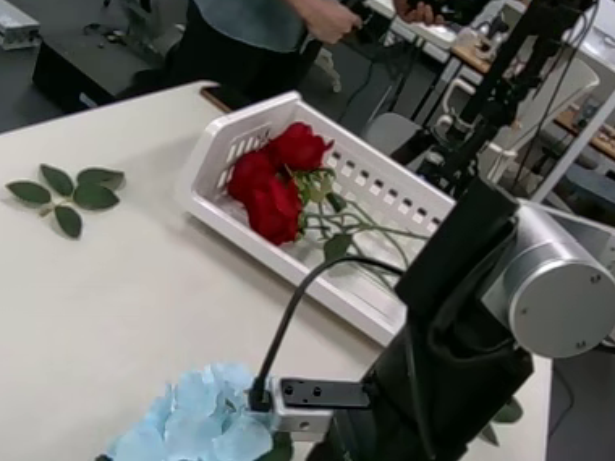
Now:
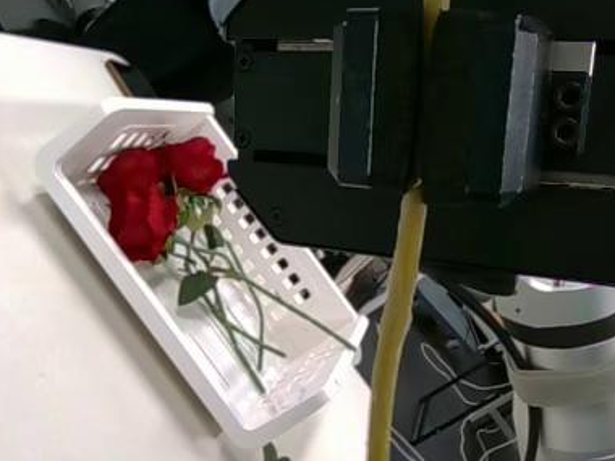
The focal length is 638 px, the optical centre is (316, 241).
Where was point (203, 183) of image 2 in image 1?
[312, 160]
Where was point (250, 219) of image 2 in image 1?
[365, 174]
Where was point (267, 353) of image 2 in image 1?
hidden
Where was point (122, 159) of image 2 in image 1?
[240, 166]
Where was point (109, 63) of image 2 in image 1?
[202, 91]
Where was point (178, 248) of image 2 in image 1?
[311, 221]
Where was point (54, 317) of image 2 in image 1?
[233, 308]
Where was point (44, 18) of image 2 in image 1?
[139, 71]
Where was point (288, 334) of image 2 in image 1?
hidden
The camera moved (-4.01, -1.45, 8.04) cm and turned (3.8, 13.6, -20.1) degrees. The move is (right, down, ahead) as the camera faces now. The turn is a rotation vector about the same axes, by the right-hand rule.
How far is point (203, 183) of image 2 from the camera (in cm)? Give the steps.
In image 1: (312, 160)
Lens distortion: small
Corrected for the turn = (312, 160) rotated by (-3.8, -13.6, 20.1) degrees = (183, 177)
Shift in x = 183 - 203 = -20 px
Pixels from centre = 183 - 316 = -133 px
Depth = (focal length * move right - pixels from centre * move ahead) / shift = (638 * (-4.01) - (-133) * 8.04) / (-20) = (-2558.38 - (-1069.32)) / (-20) = -1489.06 / (-20) = 74.5 cm
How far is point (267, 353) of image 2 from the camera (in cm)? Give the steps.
In image 1: hidden, so can't triangulate
Depth: about 80.6 cm
